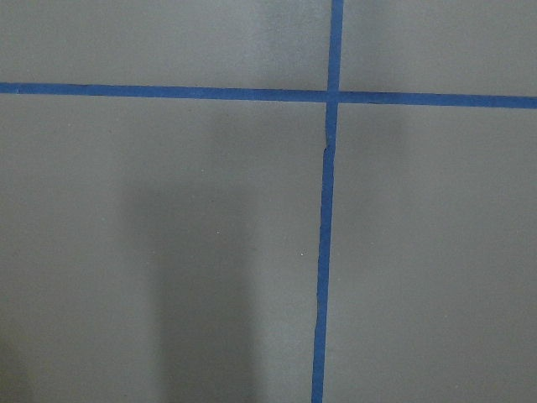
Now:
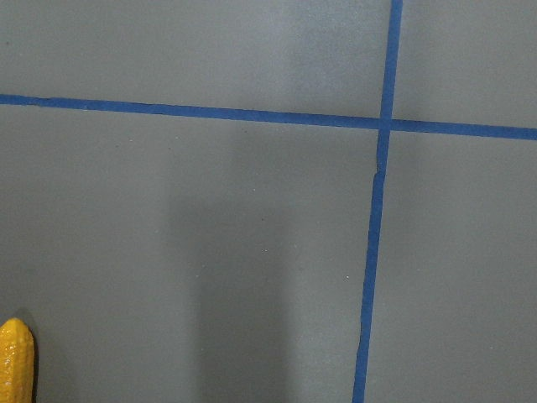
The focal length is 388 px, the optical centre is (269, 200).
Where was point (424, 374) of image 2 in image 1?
[382, 346]
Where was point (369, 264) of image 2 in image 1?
[323, 241]
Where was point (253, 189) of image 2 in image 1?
[202, 170]
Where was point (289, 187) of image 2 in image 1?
[238, 166]
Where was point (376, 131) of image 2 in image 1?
[324, 104]
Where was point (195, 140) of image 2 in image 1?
[138, 121]
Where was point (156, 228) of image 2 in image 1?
[102, 216]
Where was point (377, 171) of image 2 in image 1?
[327, 145]
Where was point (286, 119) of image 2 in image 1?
[232, 95]
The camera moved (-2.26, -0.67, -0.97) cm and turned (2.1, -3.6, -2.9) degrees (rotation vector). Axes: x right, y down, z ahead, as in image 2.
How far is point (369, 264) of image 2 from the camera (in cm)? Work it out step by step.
Match in image 1: (323, 241)
Lens distortion: small
Corrected for the turn = (323, 241) rotated by (-2.1, 3.6, 2.9) degrees = (346, 259)
Shift in x = 346 - 369 = -23 px
Pixels from centre = 346 - 269 = 77 px
Depth = (focal length * move right - pixels from centre * move ahead) / shift = (388 * (-2.26) - 77 * (-0.97)) / (-23) = (-876.88 - (-74.69)) / (-23) = -802.19 / (-23) = 34.9 cm
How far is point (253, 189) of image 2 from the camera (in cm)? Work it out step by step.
Match in image 1: (202, 170)
Lens distortion: small
Corrected for the turn = (202, 170) rotated by (-2.1, 3.6, 2.9) degrees = (228, 182)
Shift in x = 228 - 253 = -25 px
Pixels from centre = 228 - 269 = -41 px
Depth = (focal length * move right - pixels from centre * move ahead) / shift = (388 * (-2.26) - (-41) * (-0.97)) / (-25) = (-876.88 - 39.77) / (-25) = -916.65 / (-25) = 36.7 cm
